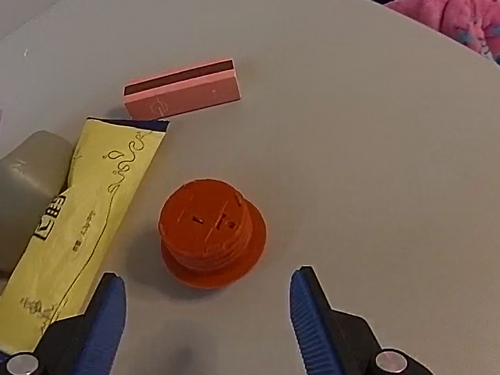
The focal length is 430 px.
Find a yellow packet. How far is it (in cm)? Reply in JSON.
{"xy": [53, 279], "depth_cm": 17.1}
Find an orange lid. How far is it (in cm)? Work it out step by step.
Location: (212, 232)
Edge pixels: (169, 196), (246, 273)
Size in the image = sqrt((246 - 169)^2 + (273 - 196)^2) = 109 px
Actual size: about 4.3 cm
Depth = focal length * actual size / size in the image = 430 * 4.3 / 109 = 17.0 cm
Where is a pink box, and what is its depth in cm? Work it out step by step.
Location: (197, 87)
Edge pixels: (125, 104), (235, 78)
Size in the image = sqrt((235 - 125)^2 + (104 - 78)^2) = 113 px
Actual size: about 6.3 cm
Depth = focal length * actual size / size in the image = 430 * 6.3 / 113 = 24.0 cm
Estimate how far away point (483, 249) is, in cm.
15.6
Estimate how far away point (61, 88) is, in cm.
29.5
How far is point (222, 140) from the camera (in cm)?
22.8
